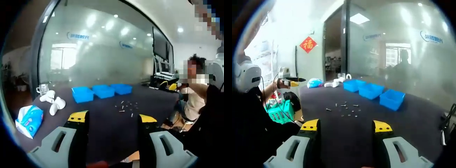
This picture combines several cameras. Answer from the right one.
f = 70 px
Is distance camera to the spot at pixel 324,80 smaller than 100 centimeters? no
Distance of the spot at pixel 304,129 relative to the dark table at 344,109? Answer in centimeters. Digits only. 28.0
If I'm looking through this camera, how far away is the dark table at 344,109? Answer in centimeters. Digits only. 34.2
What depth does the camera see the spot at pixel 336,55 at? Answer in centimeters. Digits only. 138.6
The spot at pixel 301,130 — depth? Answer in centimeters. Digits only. 6.7
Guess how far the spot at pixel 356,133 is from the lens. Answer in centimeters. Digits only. 20.9
